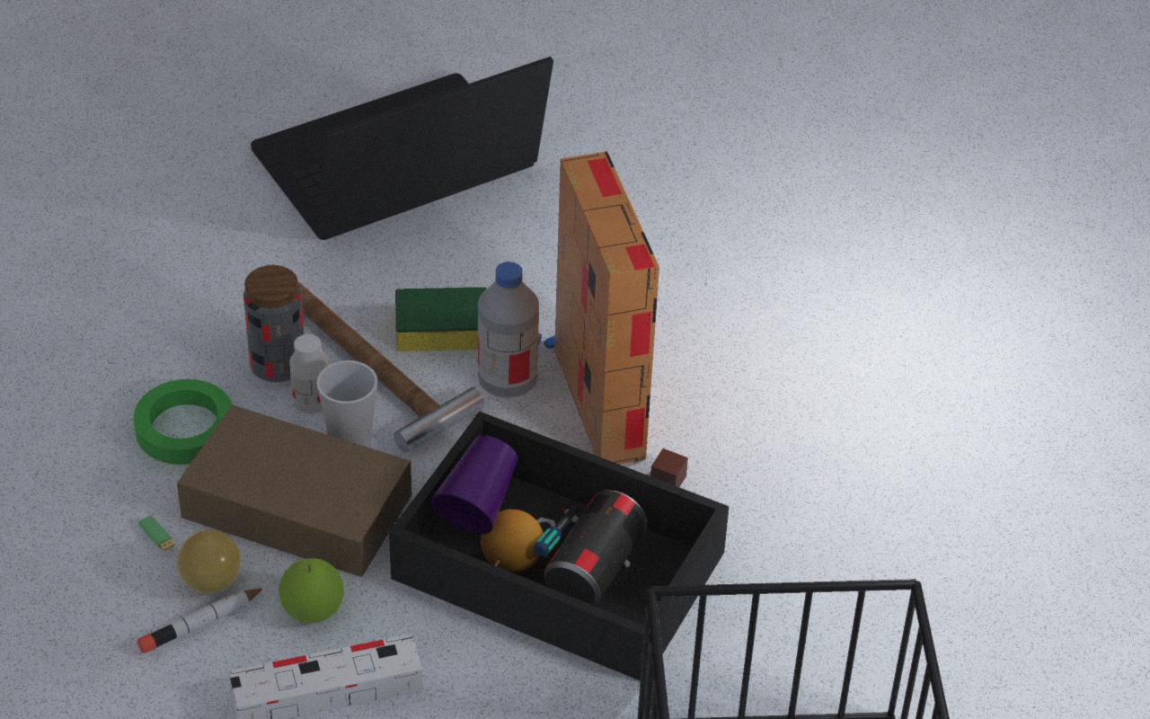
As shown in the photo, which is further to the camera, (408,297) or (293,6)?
(293,6)

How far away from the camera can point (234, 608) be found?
8.300 ft

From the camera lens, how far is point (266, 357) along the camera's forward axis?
2.748 m

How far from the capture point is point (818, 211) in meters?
3.023

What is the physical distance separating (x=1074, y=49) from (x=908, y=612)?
1204 millimetres

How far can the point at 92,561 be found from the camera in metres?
2.583

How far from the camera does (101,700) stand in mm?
2451

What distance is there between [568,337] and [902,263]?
1.541ft

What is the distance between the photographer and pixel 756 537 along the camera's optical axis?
8.639 feet

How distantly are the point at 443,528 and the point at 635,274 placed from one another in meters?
0.361

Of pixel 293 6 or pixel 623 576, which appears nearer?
pixel 623 576

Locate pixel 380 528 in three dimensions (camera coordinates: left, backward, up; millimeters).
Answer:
(208, -2589, -181)

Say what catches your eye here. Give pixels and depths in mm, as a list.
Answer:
- bottle [508,334]: 2705 mm
- sponge [437,318]: 2811 mm

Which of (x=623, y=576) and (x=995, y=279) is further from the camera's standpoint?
(x=995, y=279)

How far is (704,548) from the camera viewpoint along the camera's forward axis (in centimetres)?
252.6

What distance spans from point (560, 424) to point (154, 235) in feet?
1.916

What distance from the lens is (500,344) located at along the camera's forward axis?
271.7cm

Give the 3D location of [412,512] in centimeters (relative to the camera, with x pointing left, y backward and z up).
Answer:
(17.1, -254.4, -16.1)
